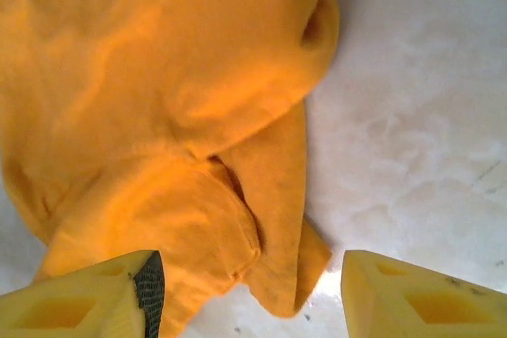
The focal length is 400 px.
<question>You're trying to reach the orange cloth located at column 145, row 21. Move left or right?</question>
<answer>left</answer>
<question>Report the orange cloth located at column 145, row 21's offset above or below the gripper's aim line in the gripper's own frame. In centimeters, please. Number only. Count up as positive.</question>
<answer>+2.8</answer>
<question>fingertips to the orange cloth located at column 145, row 21, forward component along the approach axis only (centimeters)? Number only.</question>
<answer>14.7</answer>
